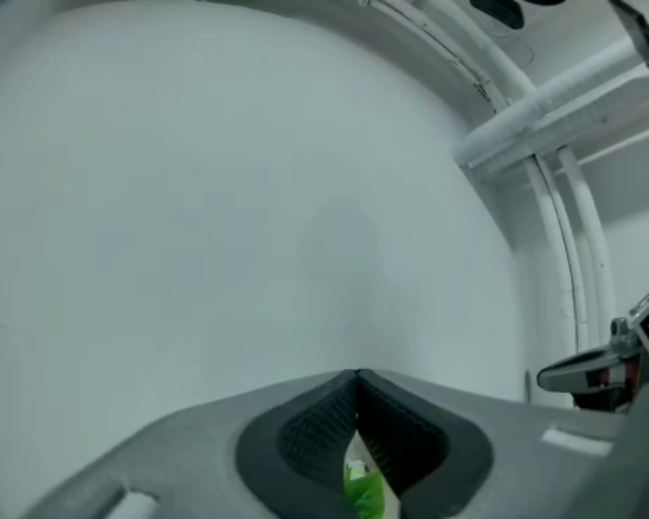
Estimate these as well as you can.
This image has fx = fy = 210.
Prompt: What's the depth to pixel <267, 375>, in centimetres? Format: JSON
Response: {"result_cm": 39.1}

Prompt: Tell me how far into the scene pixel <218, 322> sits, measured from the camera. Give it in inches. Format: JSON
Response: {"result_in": 15.4}

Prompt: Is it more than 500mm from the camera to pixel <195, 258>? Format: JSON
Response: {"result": false}

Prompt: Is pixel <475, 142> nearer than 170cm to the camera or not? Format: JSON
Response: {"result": true}

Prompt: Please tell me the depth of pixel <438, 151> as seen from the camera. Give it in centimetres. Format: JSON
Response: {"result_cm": 87.0}

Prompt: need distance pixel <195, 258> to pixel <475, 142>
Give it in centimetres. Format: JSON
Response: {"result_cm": 124.0}

